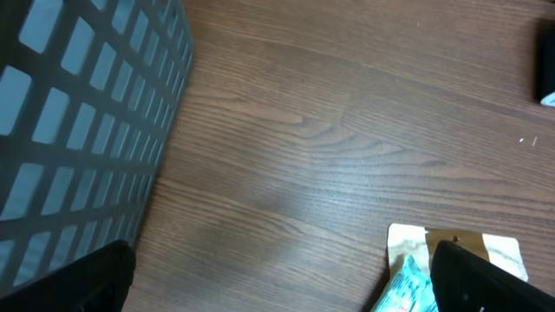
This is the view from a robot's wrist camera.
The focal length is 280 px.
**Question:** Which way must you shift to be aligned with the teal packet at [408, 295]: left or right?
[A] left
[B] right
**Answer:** B

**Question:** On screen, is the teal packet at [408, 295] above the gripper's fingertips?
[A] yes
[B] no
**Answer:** B

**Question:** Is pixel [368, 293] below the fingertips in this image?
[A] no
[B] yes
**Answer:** B

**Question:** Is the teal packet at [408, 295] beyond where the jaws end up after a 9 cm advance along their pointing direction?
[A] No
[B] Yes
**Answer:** B

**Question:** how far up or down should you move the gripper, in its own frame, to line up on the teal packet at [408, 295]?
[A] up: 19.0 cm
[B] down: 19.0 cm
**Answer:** B

